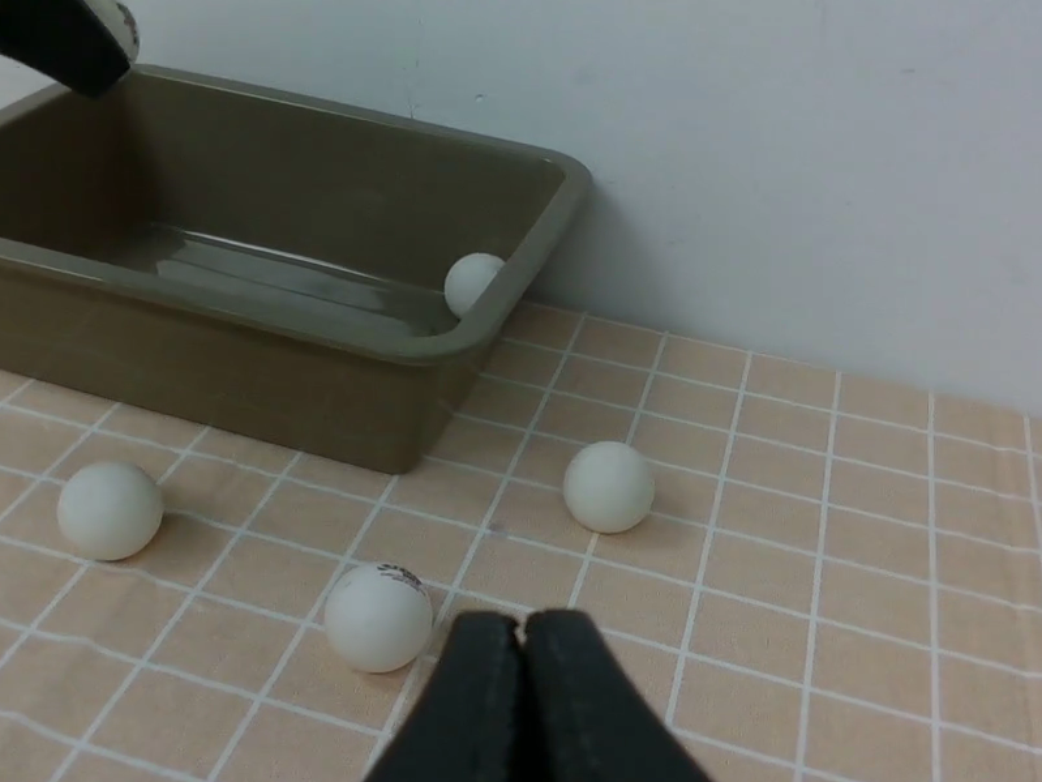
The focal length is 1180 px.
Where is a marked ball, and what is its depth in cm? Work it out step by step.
Position in the image: (378, 616)
Edges: (322, 618), (434, 618)
Size in the image = 434 - 322 = 112 px
True size ≈ 4.1 cm
Depth = focal length * true size / size in the image = 1180 * 4.1 / 112 = 43.2 cm
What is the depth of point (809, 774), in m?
0.42
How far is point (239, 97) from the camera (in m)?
0.67
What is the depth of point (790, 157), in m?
0.60
